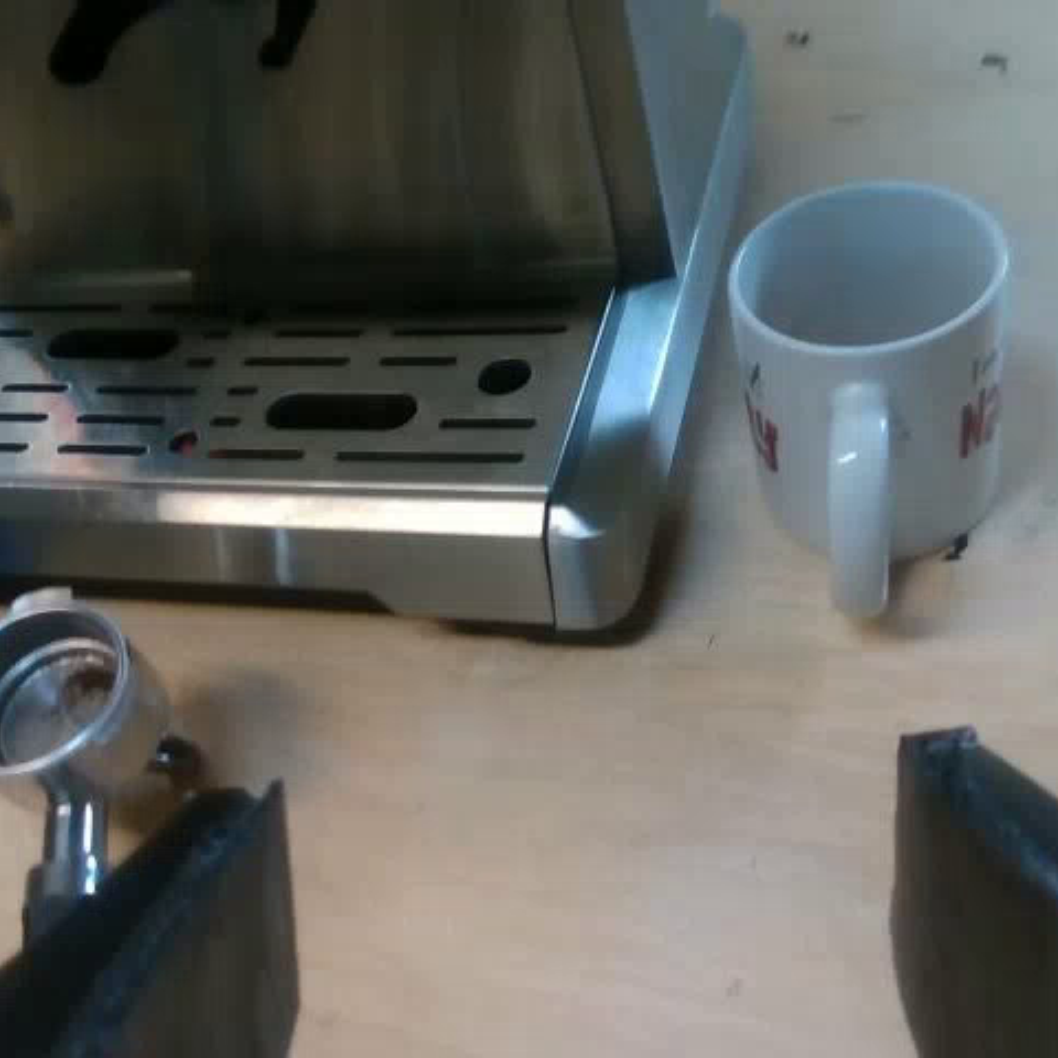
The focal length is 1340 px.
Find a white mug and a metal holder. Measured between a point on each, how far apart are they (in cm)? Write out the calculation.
White mug: at (871, 375), depth ≈ 38.3 cm
Metal holder: at (42, 702), depth ≈ 41.8 cm
Difference across the image ≈ 26.6 cm
Depth difference = 41.8 - 38.3 = 3.5 cm
Total distance = √(difference across the image² + depth difference²) = √(26.6² + 3.5²) = 26.8 cm
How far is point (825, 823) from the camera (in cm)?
38.9
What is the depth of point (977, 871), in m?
0.100
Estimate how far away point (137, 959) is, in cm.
8.5
